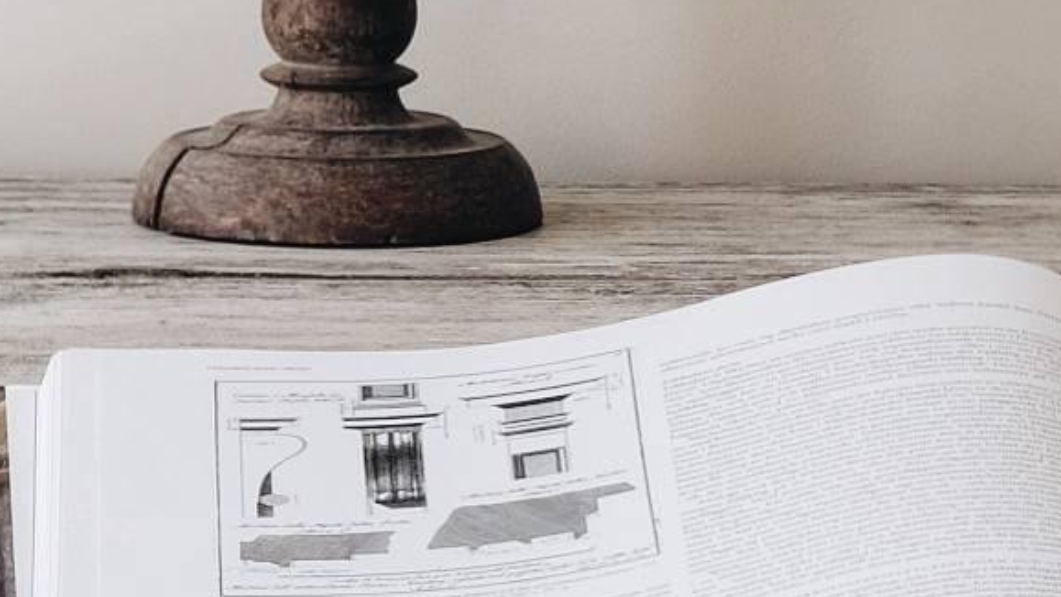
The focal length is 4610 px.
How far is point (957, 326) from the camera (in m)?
1.027
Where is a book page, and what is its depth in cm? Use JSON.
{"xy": [592, 550], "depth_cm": 98.8}
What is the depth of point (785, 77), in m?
1.400
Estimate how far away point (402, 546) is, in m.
0.991
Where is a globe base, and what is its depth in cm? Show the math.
Pixel: (336, 182)
Endpoints: (138, 178), (537, 184)
Size in pixels = sqrt((537 - 138)^2 + (184 - 178)^2) = 399 px
True size: about 10.8 cm
Depth = focal length * true size / size in pixels = 4610 * 10.8 / 399 = 124.8 cm
